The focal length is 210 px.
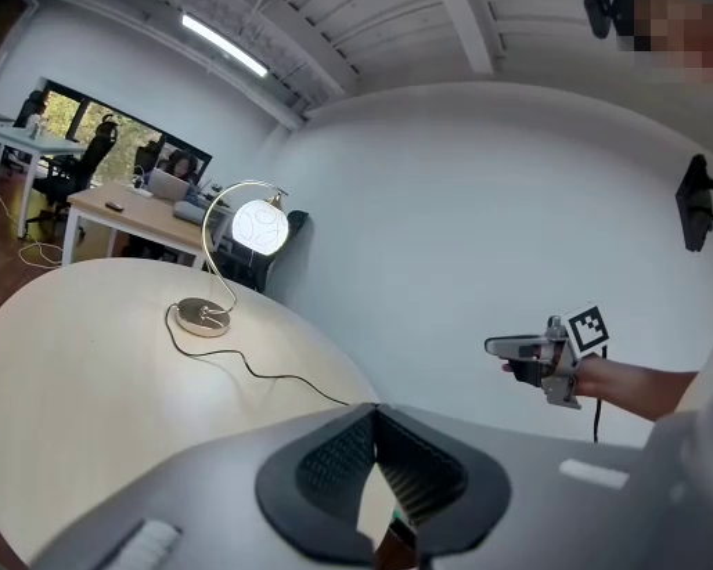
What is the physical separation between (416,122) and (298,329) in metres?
1.685

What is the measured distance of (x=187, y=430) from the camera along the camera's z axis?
0.230m

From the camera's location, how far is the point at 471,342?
2.632 feet

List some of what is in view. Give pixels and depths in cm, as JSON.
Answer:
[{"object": "globe", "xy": [260, 228], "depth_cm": 43.7}]

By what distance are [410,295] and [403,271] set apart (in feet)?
0.455

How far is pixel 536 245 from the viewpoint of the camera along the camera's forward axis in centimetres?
73.5

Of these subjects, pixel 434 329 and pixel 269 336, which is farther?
pixel 434 329

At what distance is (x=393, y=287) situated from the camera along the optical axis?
1111 millimetres

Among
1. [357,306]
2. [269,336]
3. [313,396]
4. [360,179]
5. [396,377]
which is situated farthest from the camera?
[360,179]

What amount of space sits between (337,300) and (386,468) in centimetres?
124.9

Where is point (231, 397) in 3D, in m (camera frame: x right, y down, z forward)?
(-0.248, 0.215, 0.343)

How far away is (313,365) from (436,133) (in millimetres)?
1587

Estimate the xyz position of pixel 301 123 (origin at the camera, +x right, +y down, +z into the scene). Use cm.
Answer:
(-84.1, -243.0, 273.1)

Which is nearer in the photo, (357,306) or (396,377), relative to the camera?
(396,377)

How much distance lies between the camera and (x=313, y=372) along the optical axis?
0.574m

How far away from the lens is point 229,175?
2979 mm

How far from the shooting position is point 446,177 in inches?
43.12

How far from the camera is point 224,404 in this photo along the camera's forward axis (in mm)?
319
